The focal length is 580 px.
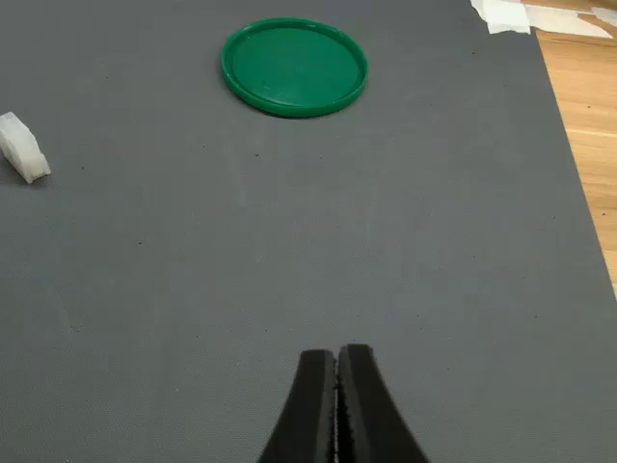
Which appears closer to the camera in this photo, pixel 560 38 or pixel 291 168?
pixel 291 168

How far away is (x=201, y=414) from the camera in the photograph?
0.745ft

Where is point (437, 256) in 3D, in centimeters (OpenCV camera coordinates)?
(6.2, 1.2, 28.3)

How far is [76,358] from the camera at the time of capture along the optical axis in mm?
236

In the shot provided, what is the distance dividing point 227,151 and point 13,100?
11.9 centimetres

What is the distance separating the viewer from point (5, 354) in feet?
0.769

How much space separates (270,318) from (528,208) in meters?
0.149

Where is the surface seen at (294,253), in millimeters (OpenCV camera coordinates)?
(-7, 10, 276)

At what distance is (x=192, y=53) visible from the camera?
1.169 ft

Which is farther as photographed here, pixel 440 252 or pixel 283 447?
pixel 440 252

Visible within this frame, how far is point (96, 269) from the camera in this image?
0.261 metres

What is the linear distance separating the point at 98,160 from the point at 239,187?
0.073 metres

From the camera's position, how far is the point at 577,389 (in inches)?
9.78

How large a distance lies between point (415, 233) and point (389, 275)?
2.9 cm

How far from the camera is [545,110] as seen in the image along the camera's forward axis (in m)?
0.356

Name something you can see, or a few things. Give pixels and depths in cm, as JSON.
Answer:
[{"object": "white terminal", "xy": [23, 147], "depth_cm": 28.5}, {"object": "green lid", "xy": [295, 67], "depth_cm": 36.6}]

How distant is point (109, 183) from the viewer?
291 millimetres
